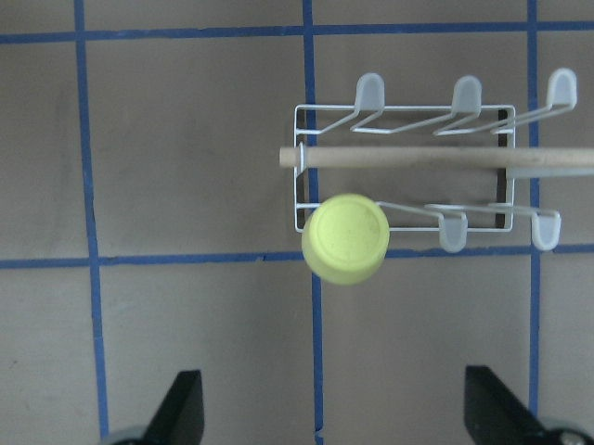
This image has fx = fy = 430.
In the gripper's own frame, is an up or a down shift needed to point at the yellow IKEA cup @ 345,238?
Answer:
Up
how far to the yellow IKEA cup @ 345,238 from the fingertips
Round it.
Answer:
15 cm
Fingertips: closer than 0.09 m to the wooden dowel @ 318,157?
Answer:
No
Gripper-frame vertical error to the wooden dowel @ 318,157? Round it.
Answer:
Up by 9 cm
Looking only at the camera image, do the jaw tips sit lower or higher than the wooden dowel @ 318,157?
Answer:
Lower
